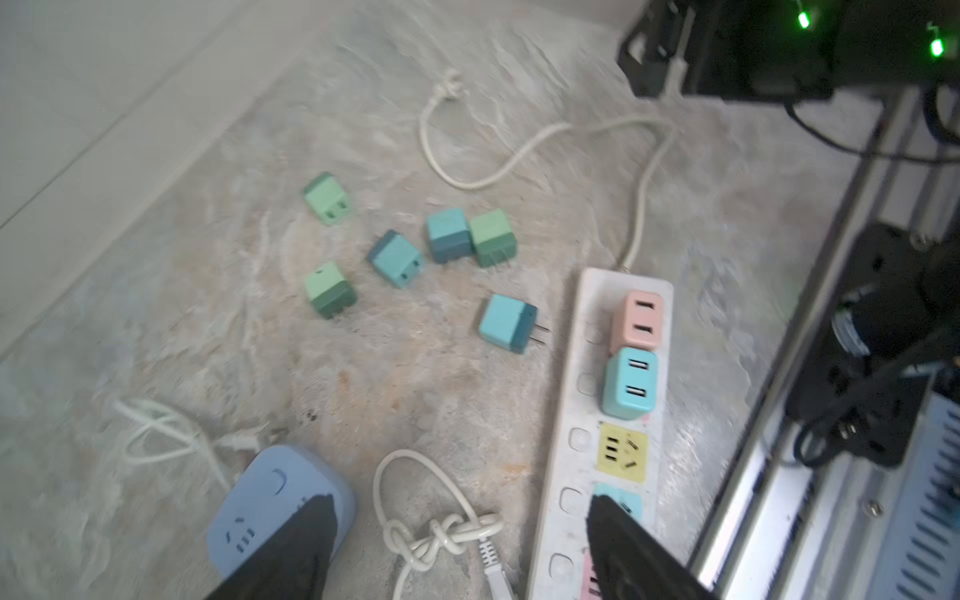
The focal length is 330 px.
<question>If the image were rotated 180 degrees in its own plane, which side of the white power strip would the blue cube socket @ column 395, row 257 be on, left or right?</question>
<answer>Right</answer>
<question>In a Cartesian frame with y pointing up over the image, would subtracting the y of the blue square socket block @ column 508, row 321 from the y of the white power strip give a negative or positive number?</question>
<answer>Negative</answer>
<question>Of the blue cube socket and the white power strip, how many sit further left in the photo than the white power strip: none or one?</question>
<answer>One</answer>
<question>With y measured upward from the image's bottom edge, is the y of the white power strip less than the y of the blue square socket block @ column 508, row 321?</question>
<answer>Yes</answer>
